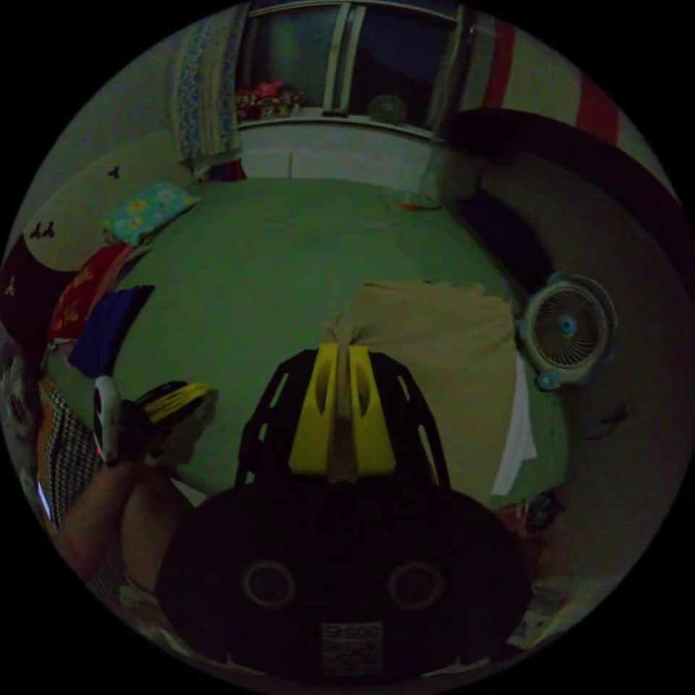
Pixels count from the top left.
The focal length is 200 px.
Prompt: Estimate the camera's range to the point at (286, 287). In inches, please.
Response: About 22.9 inches.

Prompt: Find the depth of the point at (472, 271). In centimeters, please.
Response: About 77.7 centimeters.

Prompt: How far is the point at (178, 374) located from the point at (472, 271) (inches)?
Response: About 44.6 inches.

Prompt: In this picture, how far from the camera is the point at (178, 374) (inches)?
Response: About 16.2 inches.

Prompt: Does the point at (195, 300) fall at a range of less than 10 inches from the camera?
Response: No.

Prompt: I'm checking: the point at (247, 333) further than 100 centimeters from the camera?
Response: No.

